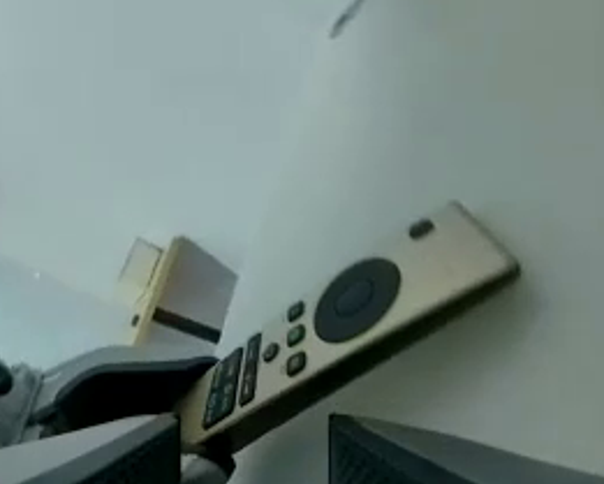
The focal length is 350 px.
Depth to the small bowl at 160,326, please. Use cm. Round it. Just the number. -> no small bowl in this image
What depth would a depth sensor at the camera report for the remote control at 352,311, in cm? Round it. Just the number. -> 11
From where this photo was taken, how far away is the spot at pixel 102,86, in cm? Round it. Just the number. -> 73
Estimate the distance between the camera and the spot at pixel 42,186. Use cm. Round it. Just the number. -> 124
